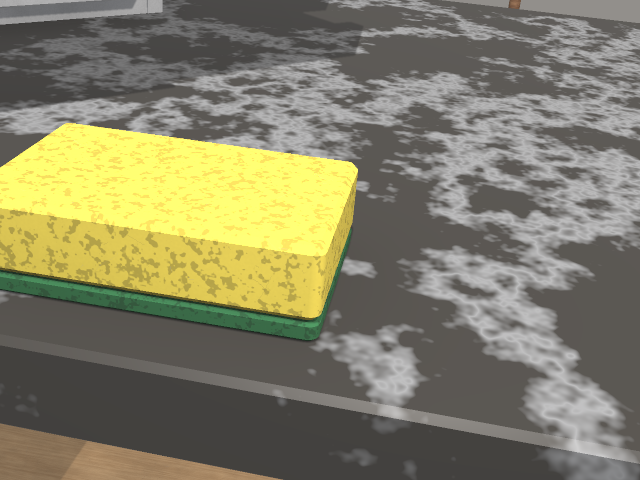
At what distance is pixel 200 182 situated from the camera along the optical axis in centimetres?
24.2

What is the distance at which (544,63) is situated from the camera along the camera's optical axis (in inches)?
20.81

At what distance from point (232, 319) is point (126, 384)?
0.106 ft

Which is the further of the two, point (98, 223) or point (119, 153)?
point (119, 153)

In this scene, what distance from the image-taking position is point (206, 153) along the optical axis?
0.263 meters

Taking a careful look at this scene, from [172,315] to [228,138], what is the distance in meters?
0.148

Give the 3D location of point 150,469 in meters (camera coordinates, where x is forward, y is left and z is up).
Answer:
(1.227, 0.251, -0.340)

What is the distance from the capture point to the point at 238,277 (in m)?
0.217

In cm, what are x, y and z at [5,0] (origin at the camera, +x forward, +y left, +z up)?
(49.0, 18.6, 14.2)

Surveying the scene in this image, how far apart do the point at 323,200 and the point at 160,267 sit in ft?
0.165

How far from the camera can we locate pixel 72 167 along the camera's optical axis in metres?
0.244

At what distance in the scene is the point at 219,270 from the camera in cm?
21.7

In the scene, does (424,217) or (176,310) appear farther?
(424,217)

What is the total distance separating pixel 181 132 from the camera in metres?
0.361

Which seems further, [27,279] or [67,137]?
[67,137]

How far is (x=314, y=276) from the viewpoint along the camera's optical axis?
21.3cm

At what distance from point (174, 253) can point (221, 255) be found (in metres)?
0.013
